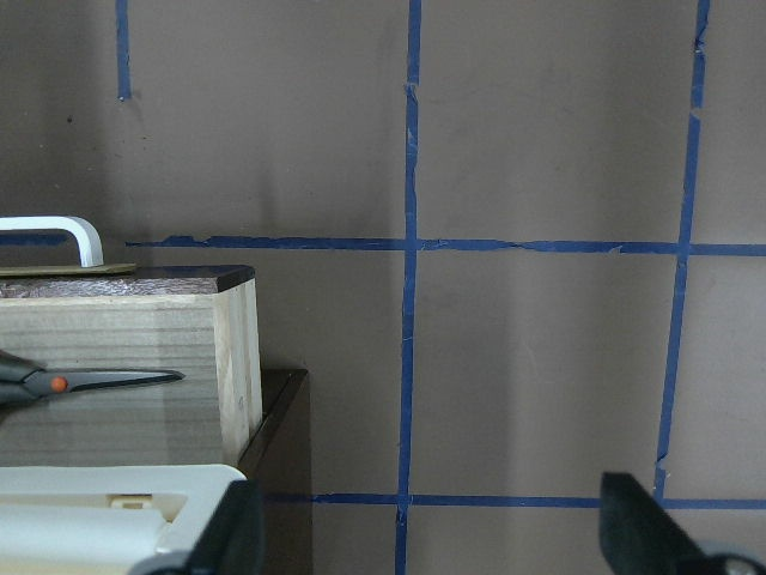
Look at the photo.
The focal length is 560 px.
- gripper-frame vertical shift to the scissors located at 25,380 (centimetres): 2 down
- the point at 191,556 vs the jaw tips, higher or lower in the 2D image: lower
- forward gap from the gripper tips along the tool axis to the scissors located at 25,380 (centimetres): 18
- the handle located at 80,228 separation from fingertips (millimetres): 328
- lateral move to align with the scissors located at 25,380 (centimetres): 24 to the left
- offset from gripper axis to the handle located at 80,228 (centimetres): 22 to the left / 7 up
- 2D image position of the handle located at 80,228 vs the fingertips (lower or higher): higher
